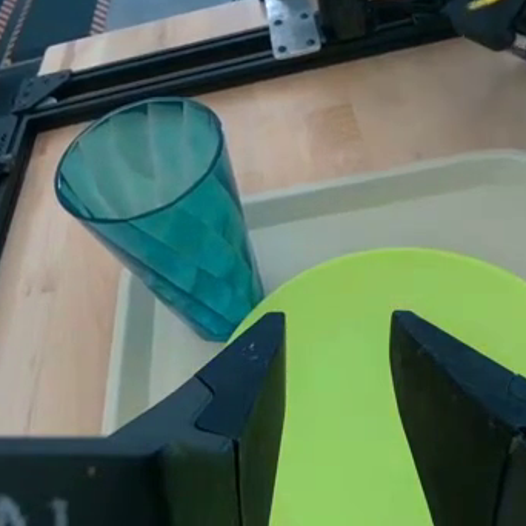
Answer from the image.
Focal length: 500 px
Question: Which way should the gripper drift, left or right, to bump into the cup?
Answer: Left.

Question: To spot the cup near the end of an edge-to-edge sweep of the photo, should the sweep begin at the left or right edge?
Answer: Right.

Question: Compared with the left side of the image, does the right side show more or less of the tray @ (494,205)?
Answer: More.

